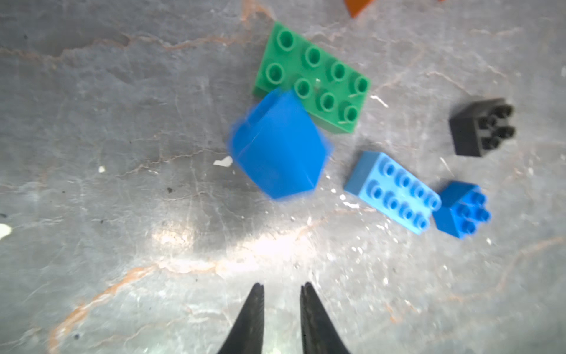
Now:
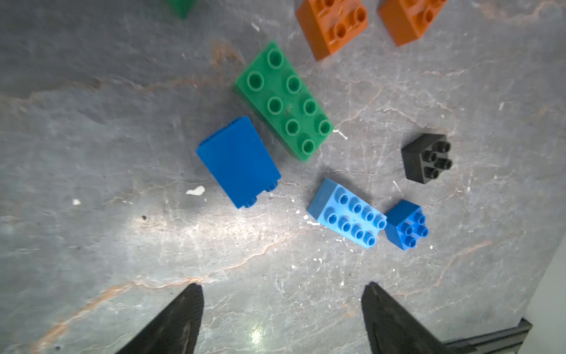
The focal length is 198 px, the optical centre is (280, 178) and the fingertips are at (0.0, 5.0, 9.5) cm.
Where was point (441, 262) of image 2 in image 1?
[501, 261]
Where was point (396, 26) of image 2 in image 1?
out of view
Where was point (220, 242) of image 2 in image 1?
[248, 223]
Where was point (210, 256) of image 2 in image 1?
[238, 238]
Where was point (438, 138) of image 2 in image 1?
[495, 102]
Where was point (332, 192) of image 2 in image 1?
[374, 162]
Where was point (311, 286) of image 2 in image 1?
[350, 281]
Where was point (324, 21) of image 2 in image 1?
out of view
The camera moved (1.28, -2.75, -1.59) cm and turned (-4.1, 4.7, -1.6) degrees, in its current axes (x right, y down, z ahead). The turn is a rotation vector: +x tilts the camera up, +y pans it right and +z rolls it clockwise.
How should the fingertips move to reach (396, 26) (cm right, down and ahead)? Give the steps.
Match in image 1: out of view, so can't triangulate
Depth by eye ≈ 14.4 cm
Right of the camera ≈ 8.4 cm
Down from the camera ≈ -10.4 cm
From the fingertips = (right, down, depth) - fingertips = (8.4, -10.4, 14.4) - (0.0, 5.0, 9.5) = (8.4, -15.4, 4.9) cm
Between the fingers? no
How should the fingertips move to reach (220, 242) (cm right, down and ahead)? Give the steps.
Match in image 1: (248, 223)
Lens distortion: small
Corrected for the turn = (248, 223) rotated by (4.1, -4.7, 1.6) degrees = (231, 208)
Parallax in y = 208 - 242 = -34 px
Pixels from centre = 208 - 178 = 30 px
Depth = (focal length × move down - pixels from centre × move ahead) / parallax = (198 × (-2.75) - 30 × (-1.59)) / (-34) = (-544.5 - (-47.7)) / (-34) = -496.8 / (-34) = 14.6 cm
Right of the camera ≈ -4.5 cm
Down from the camera ≈ 4.4 cm
From the fingertips = (right, down, depth) - fingertips = (-4.5, 4.4, 14.6) - (0.0, 5.0, 9.5) = (-4.5, -0.6, 5.1) cm
Between the fingers? no
